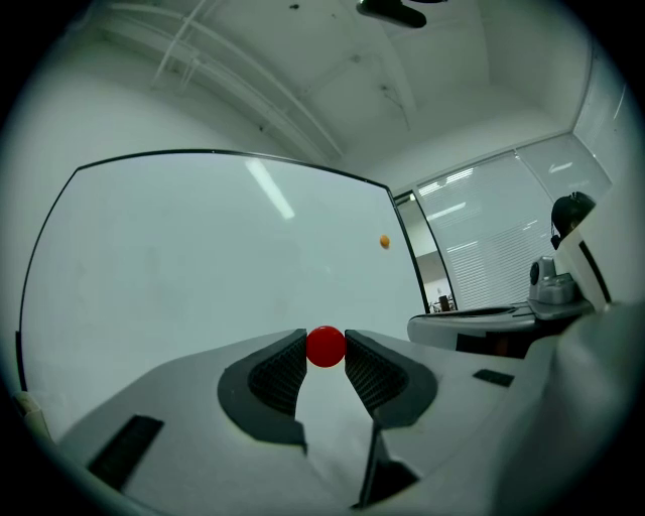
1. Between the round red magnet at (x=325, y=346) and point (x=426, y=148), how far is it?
226.3cm.
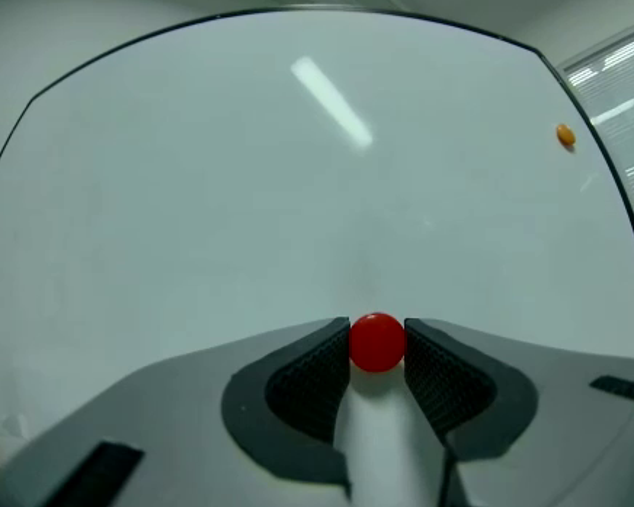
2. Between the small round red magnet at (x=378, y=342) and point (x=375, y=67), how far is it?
23.6cm.
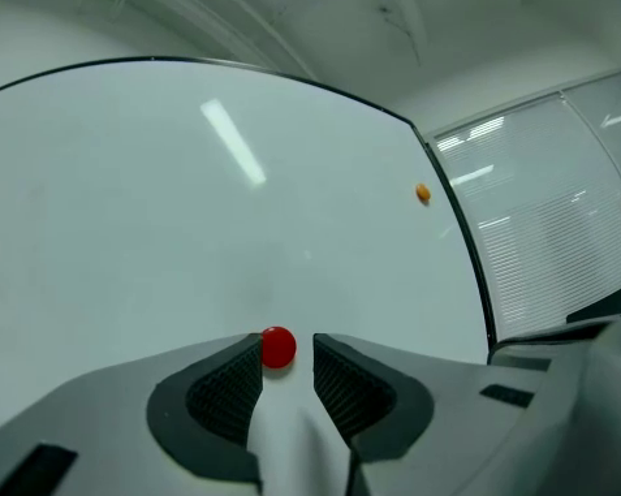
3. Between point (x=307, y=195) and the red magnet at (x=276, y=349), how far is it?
14.6cm.
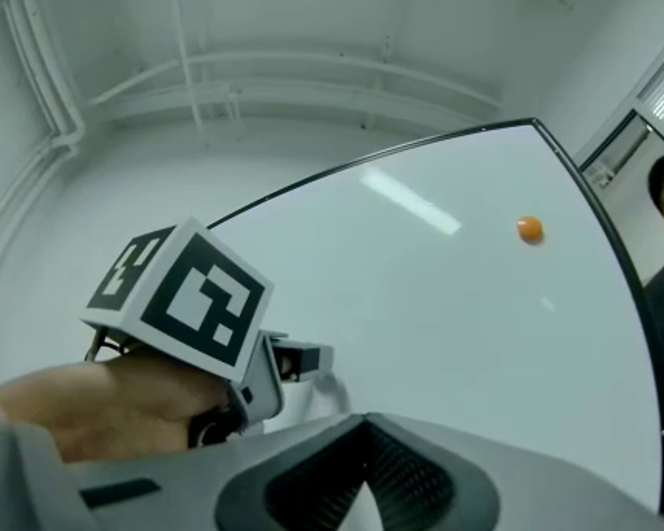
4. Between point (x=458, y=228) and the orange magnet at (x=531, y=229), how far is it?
8.7cm.
